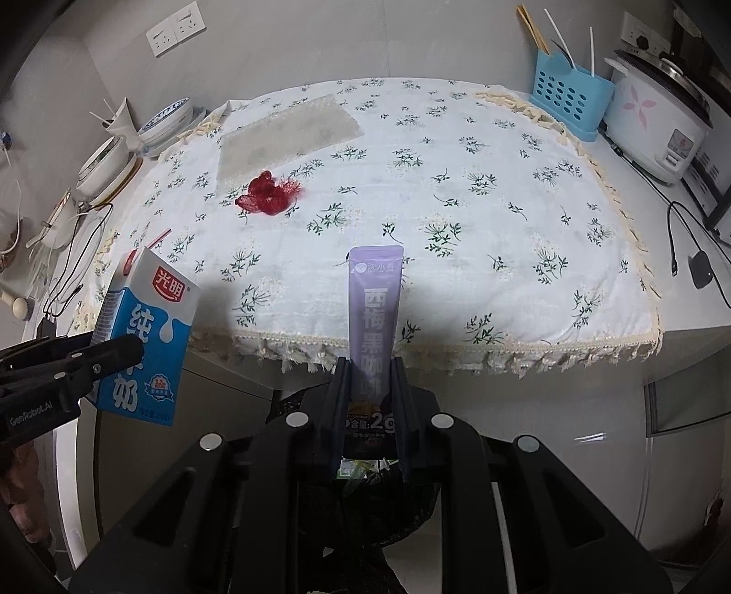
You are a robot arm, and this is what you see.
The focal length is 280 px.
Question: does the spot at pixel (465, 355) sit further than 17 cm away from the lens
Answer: yes

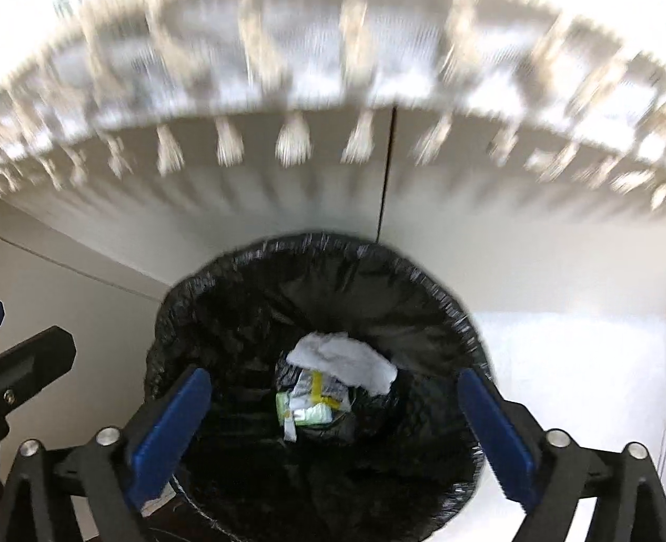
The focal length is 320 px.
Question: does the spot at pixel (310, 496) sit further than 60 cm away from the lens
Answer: no

